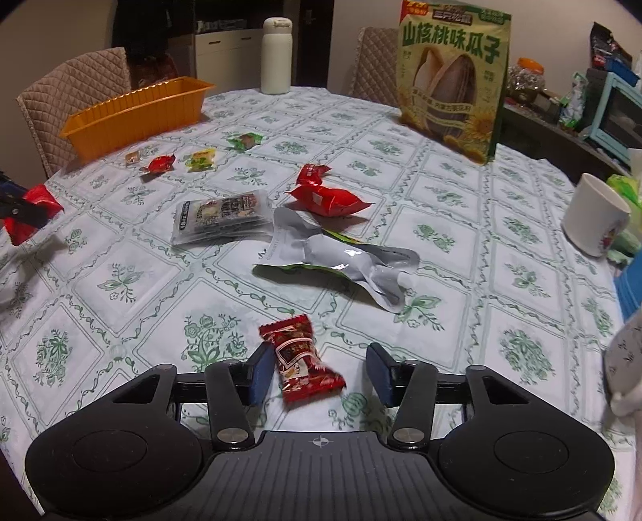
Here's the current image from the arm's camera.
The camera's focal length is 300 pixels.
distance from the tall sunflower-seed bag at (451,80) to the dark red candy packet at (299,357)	438 millimeters
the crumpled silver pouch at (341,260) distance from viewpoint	197 millimeters
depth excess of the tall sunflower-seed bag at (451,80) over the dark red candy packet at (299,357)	188 millimeters
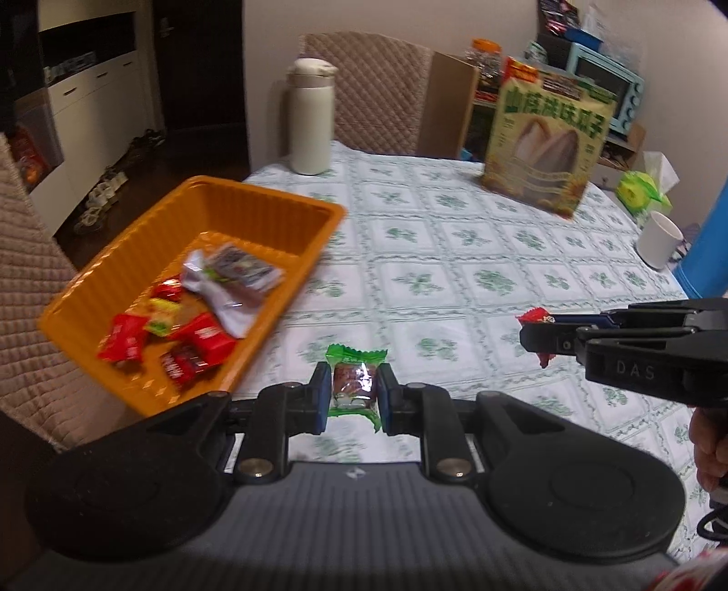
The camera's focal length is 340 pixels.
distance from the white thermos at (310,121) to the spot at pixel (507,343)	405 millimeters
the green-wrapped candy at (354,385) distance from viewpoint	137 millimeters
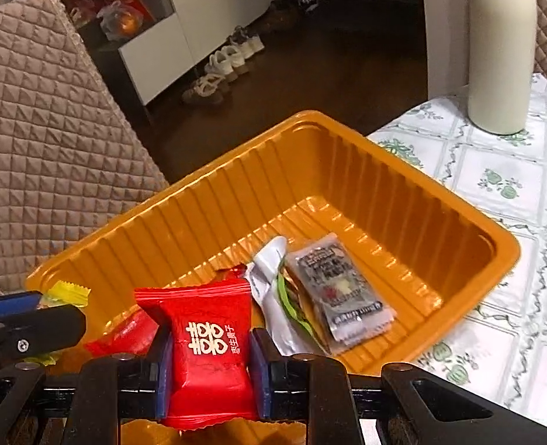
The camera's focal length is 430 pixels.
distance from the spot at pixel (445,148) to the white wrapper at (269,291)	226 millimeters
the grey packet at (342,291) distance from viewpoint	281 millimeters
